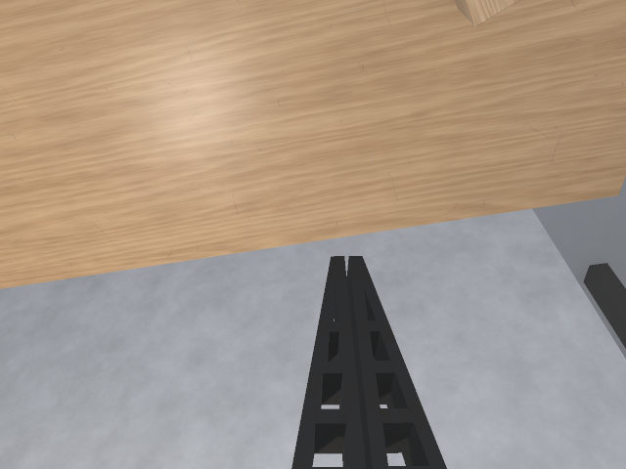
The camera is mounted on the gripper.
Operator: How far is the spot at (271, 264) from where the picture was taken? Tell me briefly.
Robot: About 0.857 m from the camera.
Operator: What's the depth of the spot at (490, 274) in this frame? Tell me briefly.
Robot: The camera is 0.735 m from the spot at (490, 274).
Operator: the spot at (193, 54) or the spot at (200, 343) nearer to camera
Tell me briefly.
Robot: The spot at (193, 54) sits closer.
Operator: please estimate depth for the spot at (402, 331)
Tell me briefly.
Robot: The depth is 0.686 m.
